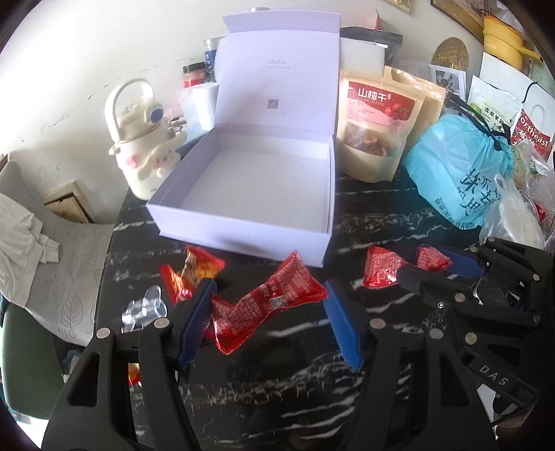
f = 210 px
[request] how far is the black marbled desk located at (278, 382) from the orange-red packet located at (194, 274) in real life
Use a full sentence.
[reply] distance from the orange-red packet located at (194, 274) to the black marbled desk located at (278, 382) is roughly 14.0cm
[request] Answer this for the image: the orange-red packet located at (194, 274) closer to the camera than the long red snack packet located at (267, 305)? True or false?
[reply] false
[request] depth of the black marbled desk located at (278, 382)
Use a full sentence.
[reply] From where the picture was taken, the black marbled desk located at (278, 382) is about 16.1cm away.
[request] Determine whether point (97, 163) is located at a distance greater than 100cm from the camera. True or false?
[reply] false
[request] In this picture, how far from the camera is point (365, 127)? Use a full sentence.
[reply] From the viewpoint of this photo, point (365, 127) is 28.8cm away.
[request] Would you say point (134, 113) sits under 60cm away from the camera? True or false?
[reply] true
